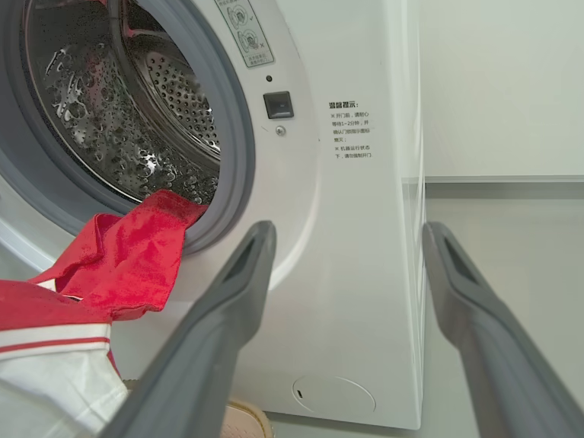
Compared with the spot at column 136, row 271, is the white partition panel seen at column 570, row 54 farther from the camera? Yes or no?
Yes

